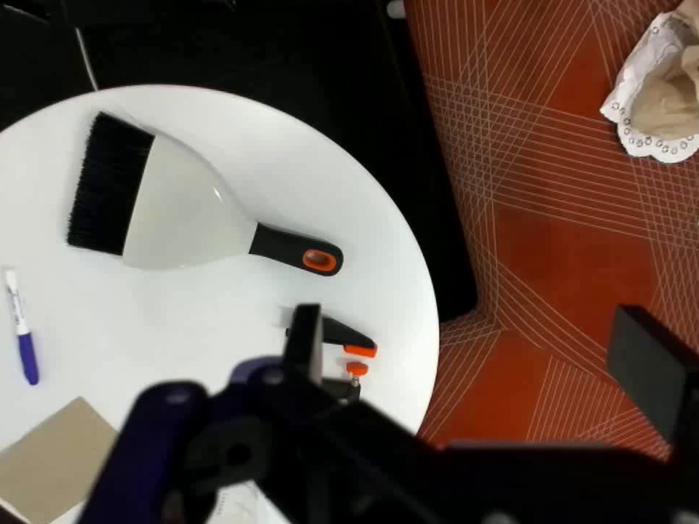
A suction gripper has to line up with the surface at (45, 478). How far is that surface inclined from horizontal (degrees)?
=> 5
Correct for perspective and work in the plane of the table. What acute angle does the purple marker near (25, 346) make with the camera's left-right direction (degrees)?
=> 88
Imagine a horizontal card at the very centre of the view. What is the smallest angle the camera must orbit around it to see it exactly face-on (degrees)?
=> 16
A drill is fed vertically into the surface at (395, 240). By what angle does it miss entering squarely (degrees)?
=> 0
